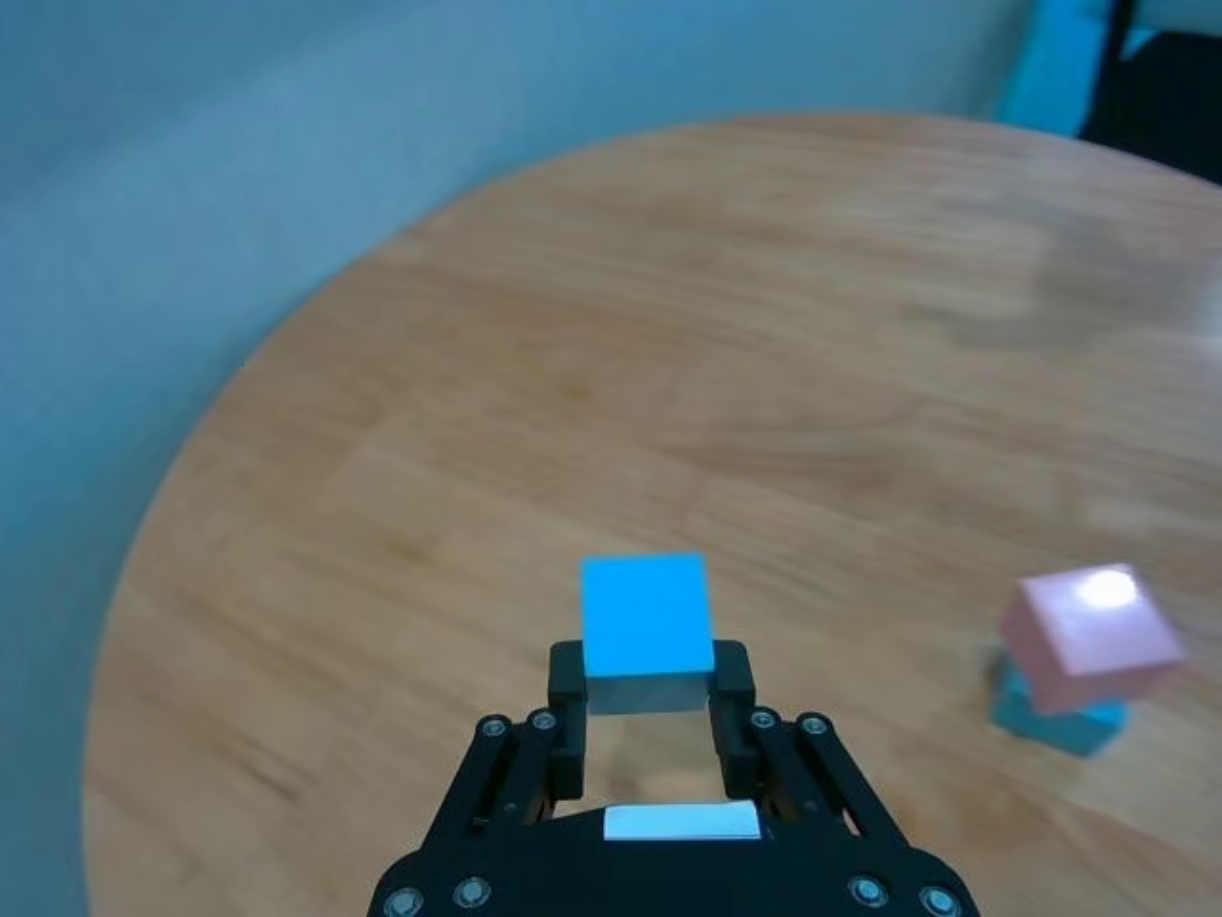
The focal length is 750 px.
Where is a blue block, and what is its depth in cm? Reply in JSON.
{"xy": [646, 621], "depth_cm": 16.7}
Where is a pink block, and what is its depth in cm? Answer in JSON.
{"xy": [1089, 635], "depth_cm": 19.9}
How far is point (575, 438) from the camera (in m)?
0.355
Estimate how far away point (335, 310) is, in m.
0.448
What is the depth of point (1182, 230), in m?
0.373
